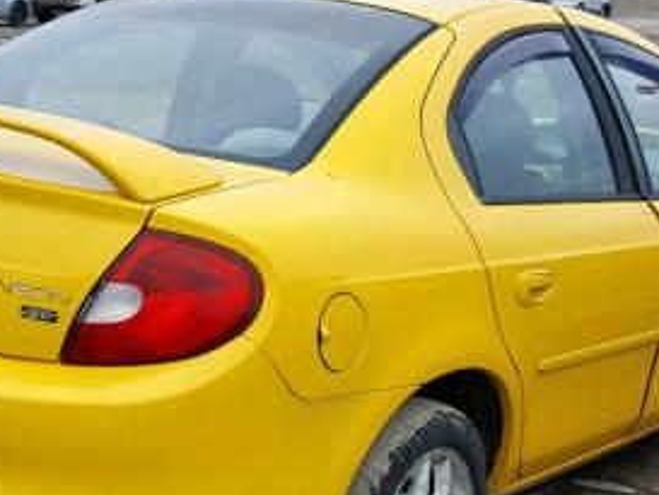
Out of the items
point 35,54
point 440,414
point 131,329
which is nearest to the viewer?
point 131,329

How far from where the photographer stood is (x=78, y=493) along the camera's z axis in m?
2.97

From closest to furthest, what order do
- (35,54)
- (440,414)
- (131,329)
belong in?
(131,329) < (440,414) < (35,54)

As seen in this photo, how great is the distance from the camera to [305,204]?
3255mm

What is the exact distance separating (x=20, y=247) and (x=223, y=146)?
0.69 metres

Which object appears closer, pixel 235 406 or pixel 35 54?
pixel 235 406

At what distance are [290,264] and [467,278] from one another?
0.62 m

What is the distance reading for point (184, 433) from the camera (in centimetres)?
295

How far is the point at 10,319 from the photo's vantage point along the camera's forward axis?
3.02 m

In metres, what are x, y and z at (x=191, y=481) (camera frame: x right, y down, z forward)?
(-0.27, 0.46, 2.99)

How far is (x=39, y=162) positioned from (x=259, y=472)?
80cm

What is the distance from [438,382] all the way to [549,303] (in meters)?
0.41

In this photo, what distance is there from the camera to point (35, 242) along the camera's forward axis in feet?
9.93

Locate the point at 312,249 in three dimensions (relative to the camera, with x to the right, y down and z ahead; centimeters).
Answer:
(-4, 1, 315)

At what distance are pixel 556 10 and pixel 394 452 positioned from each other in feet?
5.59

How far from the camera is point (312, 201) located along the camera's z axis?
3276 mm

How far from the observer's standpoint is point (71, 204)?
3.04 m

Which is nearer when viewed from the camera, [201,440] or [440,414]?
[201,440]

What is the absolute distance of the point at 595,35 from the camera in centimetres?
461

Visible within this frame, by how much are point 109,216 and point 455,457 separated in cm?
111

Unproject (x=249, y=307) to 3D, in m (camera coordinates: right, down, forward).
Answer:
(-0.16, 0.12, 3.01)

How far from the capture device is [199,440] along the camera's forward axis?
2971mm
